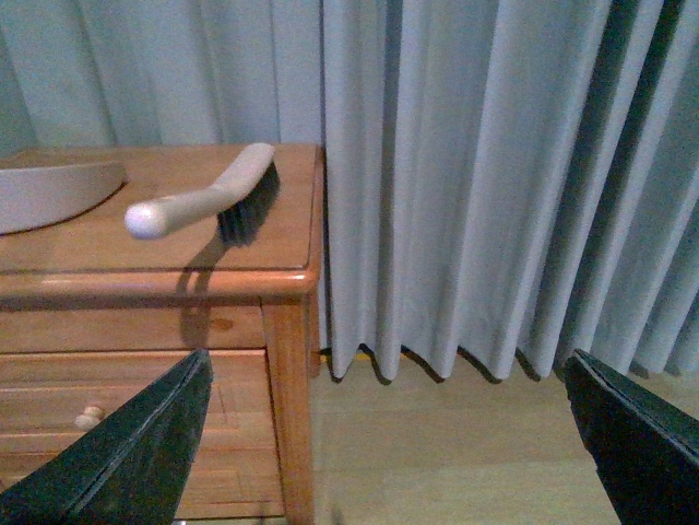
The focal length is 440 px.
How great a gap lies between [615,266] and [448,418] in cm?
46.8

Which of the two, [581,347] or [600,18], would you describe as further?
[581,347]

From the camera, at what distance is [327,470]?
0.85 metres

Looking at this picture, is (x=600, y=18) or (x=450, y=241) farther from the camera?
(x=450, y=241)

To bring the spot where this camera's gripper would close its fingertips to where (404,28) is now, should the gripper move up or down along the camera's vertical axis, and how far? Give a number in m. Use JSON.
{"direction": "up", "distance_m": 0.357}

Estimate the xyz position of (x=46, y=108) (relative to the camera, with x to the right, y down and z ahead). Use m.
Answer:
(-0.487, -0.255, 0.691)

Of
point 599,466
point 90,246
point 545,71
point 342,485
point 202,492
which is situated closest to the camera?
point 599,466

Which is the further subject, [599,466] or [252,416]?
[252,416]

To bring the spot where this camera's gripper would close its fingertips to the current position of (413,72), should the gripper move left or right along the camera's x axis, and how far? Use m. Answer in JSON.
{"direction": "right", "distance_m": 0.086}

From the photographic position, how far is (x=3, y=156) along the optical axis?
2.294ft

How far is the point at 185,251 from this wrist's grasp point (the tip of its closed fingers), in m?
0.34

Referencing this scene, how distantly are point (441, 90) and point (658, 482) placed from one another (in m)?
0.70

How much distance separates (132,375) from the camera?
44.0 cm

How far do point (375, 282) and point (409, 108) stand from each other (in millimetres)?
361

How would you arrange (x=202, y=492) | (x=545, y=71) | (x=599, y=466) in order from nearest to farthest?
1. (x=599, y=466)
2. (x=202, y=492)
3. (x=545, y=71)

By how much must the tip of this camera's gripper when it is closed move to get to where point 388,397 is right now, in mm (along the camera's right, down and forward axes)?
(84, 286, 934)

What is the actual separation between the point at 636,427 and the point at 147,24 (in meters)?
0.76

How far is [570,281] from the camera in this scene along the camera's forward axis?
836 millimetres

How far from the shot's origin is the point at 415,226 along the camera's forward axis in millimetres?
821

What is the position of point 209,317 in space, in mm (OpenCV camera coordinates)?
(-130, 46, 403)

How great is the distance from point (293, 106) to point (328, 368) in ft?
2.14

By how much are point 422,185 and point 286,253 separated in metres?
0.44

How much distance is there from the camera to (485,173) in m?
0.73

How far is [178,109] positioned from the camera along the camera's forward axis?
0.70 meters

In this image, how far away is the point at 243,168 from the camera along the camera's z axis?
439 mm

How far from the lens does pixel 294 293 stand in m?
0.38

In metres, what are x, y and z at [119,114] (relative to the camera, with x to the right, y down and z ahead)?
(-0.386, -0.258, 0.724)
